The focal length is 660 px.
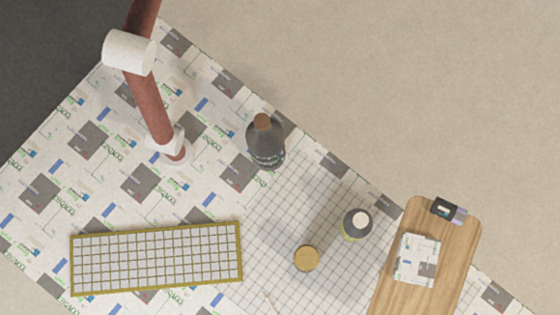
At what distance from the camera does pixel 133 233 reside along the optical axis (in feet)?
4.731

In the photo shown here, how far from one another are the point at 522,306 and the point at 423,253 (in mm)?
391

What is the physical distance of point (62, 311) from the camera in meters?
2.094

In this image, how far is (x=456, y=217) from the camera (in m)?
1.175

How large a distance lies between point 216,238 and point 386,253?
36.9 cm

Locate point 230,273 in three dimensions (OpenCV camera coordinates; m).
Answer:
(-0.105, 0.247, 1.417)

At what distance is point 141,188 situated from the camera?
1.475m

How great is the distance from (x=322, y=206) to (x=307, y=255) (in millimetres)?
179

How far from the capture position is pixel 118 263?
142.7cm

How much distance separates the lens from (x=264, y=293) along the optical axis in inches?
55.87

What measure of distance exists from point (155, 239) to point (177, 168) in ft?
0.513

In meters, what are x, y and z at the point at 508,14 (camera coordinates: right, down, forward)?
(0.790, -0.497, 2.254)

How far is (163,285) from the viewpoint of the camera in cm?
141.9

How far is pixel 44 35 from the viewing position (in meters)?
1.287
